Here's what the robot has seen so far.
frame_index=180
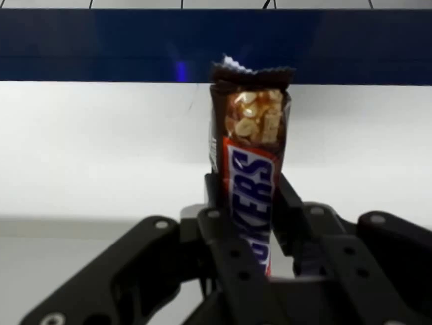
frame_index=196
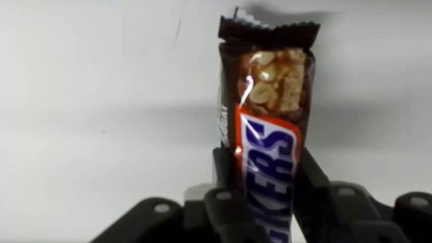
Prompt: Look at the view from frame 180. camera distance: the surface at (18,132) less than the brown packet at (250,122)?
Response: no

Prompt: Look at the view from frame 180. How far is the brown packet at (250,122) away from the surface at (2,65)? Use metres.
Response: Estimated: 0.191 metres.

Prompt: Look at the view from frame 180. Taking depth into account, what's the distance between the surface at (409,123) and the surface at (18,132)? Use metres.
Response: It comes to 0.293 metres.

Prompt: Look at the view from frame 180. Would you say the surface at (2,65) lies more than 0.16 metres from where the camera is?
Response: yes

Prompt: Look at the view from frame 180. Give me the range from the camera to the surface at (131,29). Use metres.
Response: About 0.256 metres from the camera.

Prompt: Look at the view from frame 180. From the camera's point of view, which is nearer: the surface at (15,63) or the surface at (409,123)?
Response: The surface at (15,63) is nearer.

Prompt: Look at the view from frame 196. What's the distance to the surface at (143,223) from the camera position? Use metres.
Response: 0.111 metres from the camera.

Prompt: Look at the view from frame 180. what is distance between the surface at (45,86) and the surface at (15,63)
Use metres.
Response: Best guess: 0.028 metres.

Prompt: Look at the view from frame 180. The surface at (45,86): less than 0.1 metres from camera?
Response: no

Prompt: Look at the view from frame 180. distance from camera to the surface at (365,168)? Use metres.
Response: Looks like 0.326 metres.

